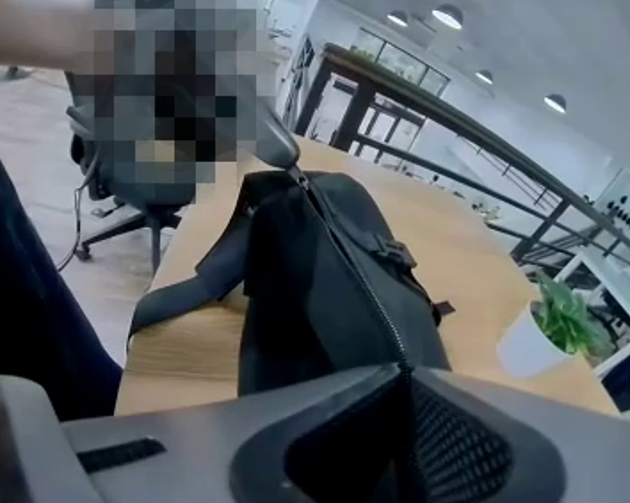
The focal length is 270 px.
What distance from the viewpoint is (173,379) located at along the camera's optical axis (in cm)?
23.6

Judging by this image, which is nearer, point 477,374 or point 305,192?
point 305,192

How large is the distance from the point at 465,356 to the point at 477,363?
0.076 ft

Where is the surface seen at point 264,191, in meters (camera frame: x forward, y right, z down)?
(0.240, -0.045, -0.052)

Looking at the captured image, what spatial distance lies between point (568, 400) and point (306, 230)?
0.513m

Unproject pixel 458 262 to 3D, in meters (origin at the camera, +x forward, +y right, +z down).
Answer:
(0.524, 0.306, 0.026)

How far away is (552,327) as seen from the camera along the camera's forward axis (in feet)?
0.894

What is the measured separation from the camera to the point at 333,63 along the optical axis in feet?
2.262

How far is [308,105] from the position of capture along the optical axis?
0.811 m

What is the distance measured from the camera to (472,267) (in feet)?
1.724

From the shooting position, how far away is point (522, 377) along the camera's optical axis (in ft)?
1.018

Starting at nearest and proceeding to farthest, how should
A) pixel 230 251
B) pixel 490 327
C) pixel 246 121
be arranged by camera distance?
pixel 246 121 < pixel 230 251 < pixel 490 327

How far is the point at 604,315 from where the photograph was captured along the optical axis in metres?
1.872

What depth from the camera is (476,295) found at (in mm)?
450

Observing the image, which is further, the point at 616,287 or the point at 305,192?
the point at 616,287

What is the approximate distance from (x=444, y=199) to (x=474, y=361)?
23.68 inches

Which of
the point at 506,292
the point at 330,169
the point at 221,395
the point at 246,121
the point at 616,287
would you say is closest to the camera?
the point at 246,121

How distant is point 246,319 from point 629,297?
7.097ft

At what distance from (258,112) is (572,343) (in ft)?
1.450

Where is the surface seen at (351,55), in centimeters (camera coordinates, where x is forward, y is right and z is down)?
(68.2, 7.3, -57.2)

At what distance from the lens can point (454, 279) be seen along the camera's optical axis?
0.469 meters

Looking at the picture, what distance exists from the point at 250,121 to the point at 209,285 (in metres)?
0.177

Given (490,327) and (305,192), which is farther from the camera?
(490,327)
